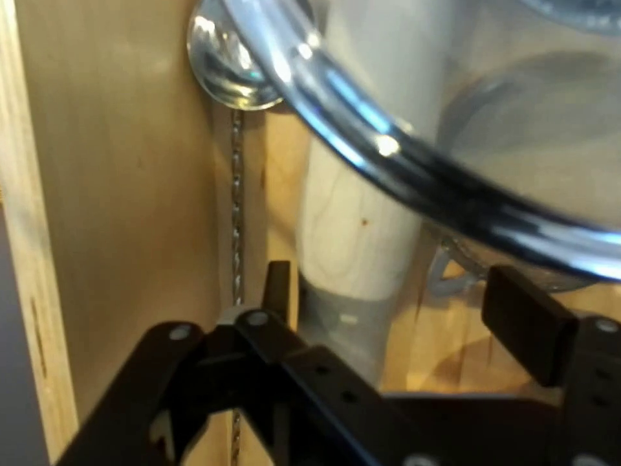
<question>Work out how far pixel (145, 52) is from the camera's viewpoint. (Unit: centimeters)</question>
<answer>14cm</answer>
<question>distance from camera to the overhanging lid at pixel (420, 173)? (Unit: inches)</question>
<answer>3in</answer>
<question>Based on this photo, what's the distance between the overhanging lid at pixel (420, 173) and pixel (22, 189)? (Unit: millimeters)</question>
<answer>87mm</answer>
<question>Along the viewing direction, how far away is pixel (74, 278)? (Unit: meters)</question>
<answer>0.12m</answer>
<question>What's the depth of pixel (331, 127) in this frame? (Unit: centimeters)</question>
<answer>7cm</answer>
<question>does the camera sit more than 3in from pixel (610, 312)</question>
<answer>yes</answer>
